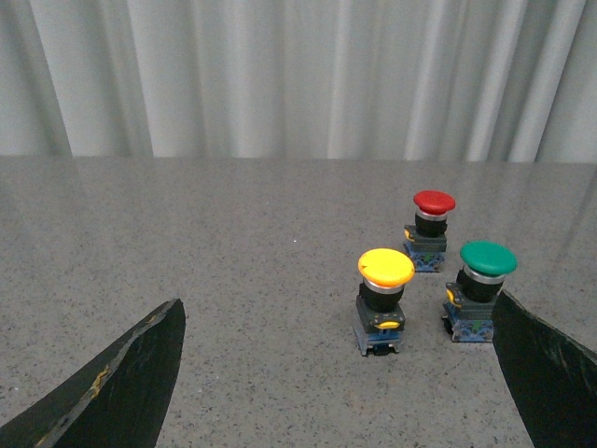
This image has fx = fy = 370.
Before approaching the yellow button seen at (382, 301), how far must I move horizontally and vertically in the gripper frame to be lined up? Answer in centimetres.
Right by 5.1 centimetres, down by 10.5 centimetres.
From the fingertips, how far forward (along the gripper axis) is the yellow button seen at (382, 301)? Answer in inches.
Around 4.9 inches.
